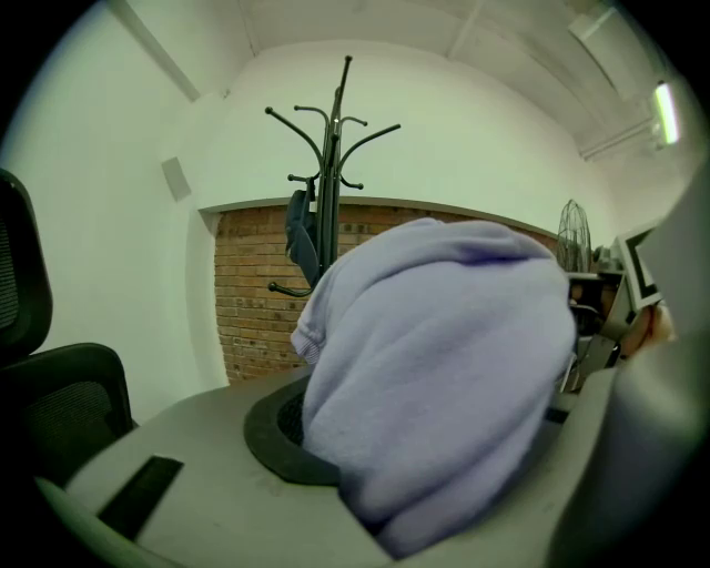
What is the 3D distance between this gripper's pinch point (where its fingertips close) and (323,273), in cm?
32.1

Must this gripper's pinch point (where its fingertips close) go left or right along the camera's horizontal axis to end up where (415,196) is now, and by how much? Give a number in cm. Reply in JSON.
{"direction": "right", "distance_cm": 25.9}

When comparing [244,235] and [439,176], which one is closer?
[439,176]

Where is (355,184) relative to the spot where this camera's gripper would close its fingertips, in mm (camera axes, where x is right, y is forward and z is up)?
(-11, 365, 356)

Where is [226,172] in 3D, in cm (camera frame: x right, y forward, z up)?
(-65.7, 63.1, 55.9)

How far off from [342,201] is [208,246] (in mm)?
799

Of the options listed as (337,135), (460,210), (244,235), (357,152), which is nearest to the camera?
(337,135)

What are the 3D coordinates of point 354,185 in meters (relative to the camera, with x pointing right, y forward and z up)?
(-0.007, 0.471, 0.297)

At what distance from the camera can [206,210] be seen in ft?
2.23

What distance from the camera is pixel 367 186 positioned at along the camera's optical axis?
2.224ft

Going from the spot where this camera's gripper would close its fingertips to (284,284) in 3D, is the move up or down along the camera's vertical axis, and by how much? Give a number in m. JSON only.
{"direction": "up", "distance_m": 0.042}

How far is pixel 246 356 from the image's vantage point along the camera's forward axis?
831 mm

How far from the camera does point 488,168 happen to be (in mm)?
689

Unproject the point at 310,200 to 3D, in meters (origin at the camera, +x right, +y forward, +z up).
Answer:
(-0.122, 0.407, 0.217)

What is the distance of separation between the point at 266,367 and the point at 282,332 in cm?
25.6

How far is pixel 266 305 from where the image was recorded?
82.5 cm

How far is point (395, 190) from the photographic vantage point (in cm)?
68.3

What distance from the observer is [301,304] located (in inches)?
32.68

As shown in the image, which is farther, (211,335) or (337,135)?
(211,335)

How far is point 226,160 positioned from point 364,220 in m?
0.81

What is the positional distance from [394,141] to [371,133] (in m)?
0.12

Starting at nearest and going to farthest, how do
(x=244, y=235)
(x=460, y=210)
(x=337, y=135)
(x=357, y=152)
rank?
(x=337, y=135), (x=357, y=152), (x=460, y=210), (x=244, y=235)

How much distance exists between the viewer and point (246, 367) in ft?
2.73

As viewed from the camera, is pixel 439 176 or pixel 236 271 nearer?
pixel 439 176

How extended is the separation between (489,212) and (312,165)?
0.91 m

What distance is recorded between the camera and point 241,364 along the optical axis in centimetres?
83.2

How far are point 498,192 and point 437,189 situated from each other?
1.348 ft
